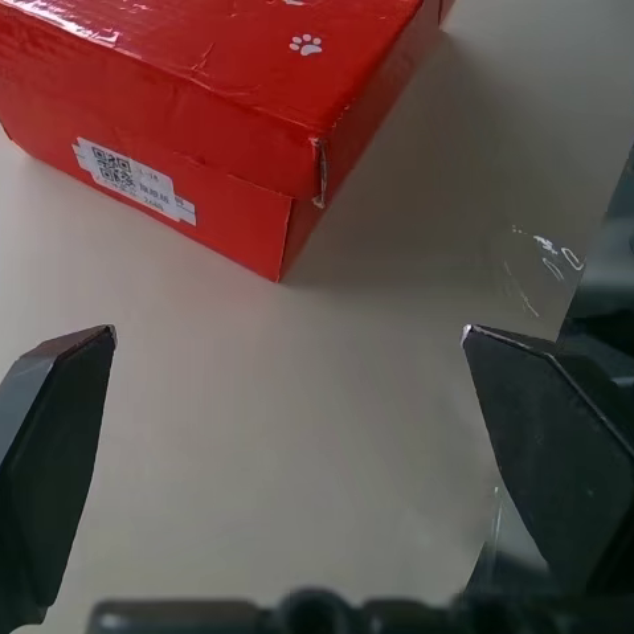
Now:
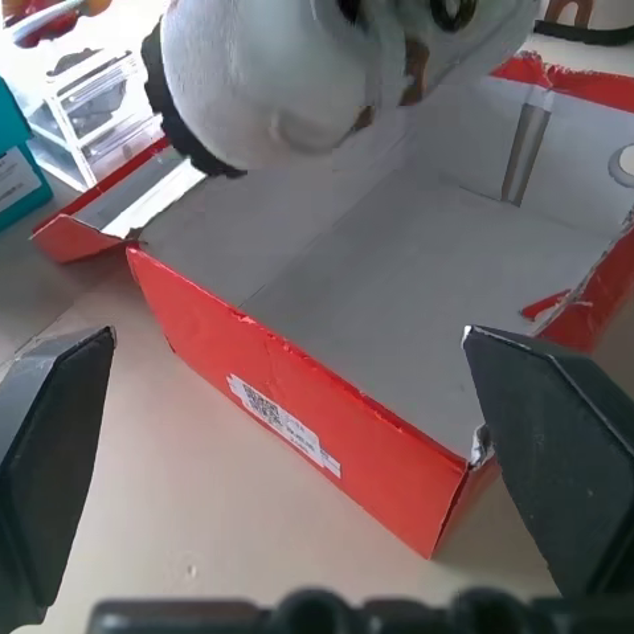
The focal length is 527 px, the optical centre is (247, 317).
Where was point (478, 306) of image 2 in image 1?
hidden
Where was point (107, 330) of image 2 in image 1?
on the gripper
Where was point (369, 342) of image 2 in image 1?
hidden
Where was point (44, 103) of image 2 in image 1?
out of view
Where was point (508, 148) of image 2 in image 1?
out of view
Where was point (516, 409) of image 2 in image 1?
on the gripper
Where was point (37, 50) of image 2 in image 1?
out of view
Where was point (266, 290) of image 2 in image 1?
hidden
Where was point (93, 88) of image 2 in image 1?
out of view
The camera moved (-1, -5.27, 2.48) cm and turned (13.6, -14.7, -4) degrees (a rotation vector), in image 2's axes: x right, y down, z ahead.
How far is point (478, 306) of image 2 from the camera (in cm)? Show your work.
Same point in image 1: hidden, so can't triangulate
Depth by eye ≈ 27.1 cm
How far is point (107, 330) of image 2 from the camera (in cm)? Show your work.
Same point in image 1: it moves with the camera, so can't triangulate
Depth by eye ≈ 10.1 cm
